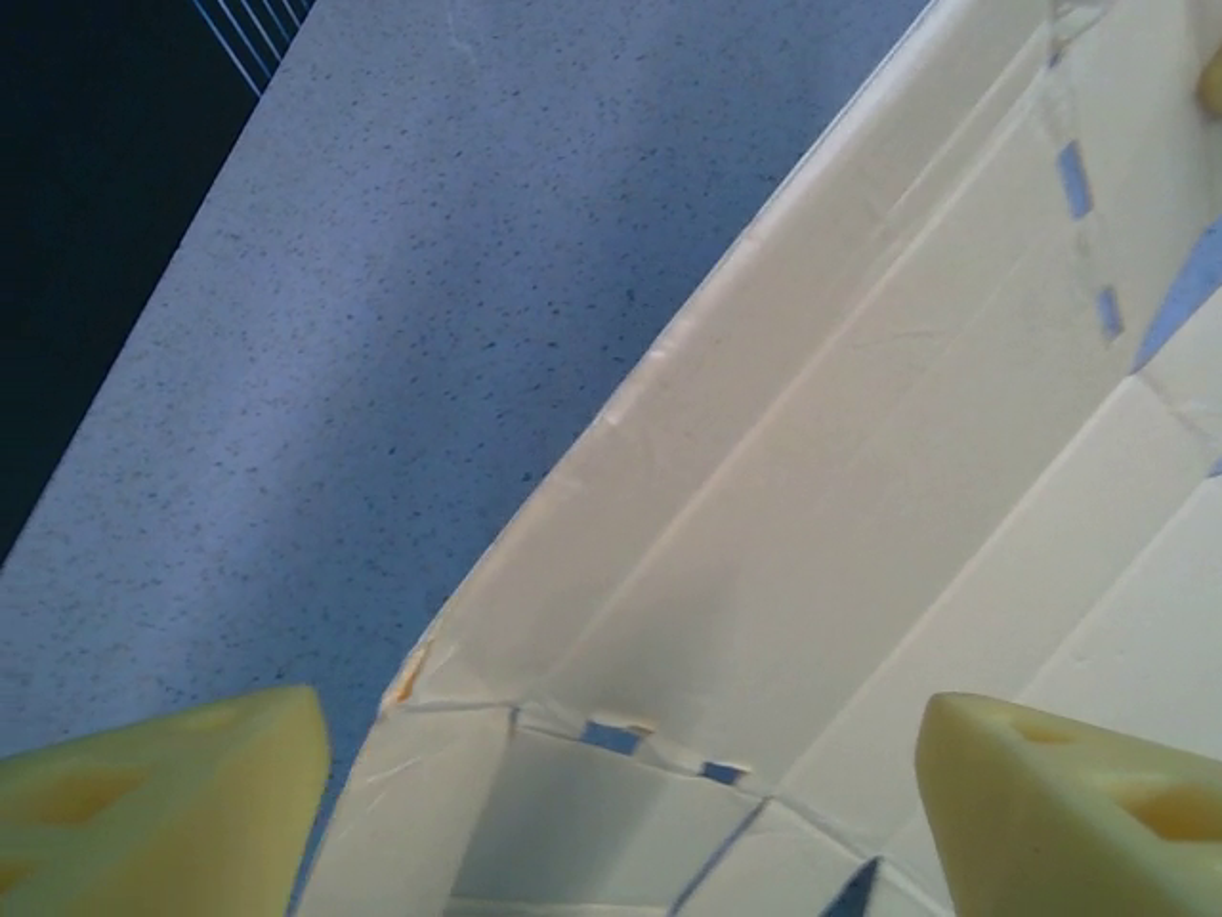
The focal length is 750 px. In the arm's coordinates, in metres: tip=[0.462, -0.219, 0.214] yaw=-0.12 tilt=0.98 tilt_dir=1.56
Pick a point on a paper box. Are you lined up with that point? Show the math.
Paper box: at (902, 469)
Spot straight below the gripper: (714, 815)
Offset right in the image: about 0.052 m
Offset up in the image: about 0.061 m
Image right, in the arm's axes = (cos(yaw), sin(yaw)) = (cos(-0.12), sin(-0.12)) = (0.993, -0.120)
Image up, in the arm's axes = (-sin(yaw), cos(yaw)) = (0.120, 0.993)
Move = offset right * image right + offset up * image up = 0.052 * (0.993, -0.120) + 0.061 * (0.120, 0.993) = (0.059, 0.054) m
Goal = tip + move = (0.462, -0.219) + (0.059, 0.054) = (0.521, -0.165) m
Length of the move = sqrt(0.059^2 + 0.054^2) = 0.080 m
Lined up (within 0.02 m)? 0.080 >= 0.02, so no
